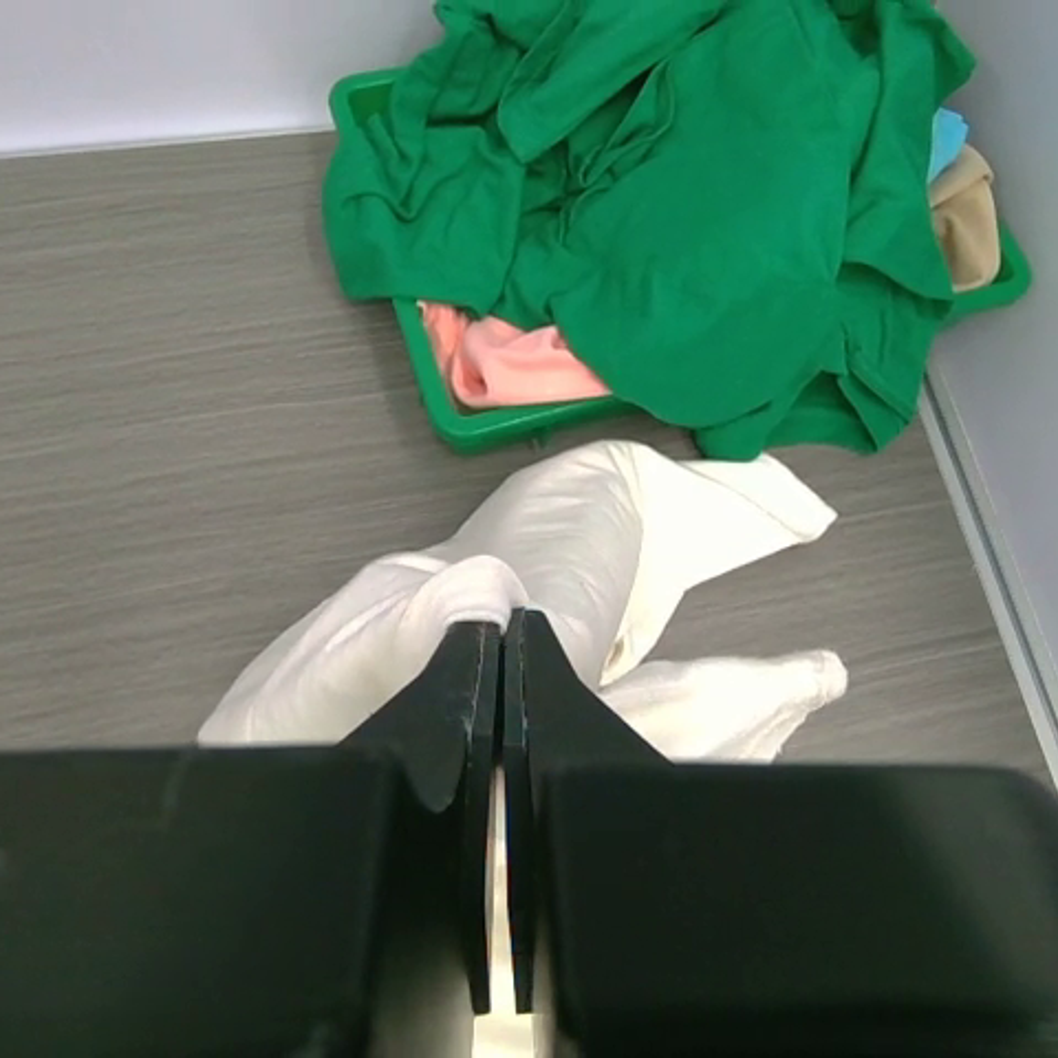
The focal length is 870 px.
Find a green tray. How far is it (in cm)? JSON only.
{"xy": [362, 98], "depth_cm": 50.9}
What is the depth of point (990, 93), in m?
0.522
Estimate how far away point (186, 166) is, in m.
0.555
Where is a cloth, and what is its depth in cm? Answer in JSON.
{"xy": [679, 186], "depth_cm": 44.9}
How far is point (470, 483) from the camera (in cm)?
49.7
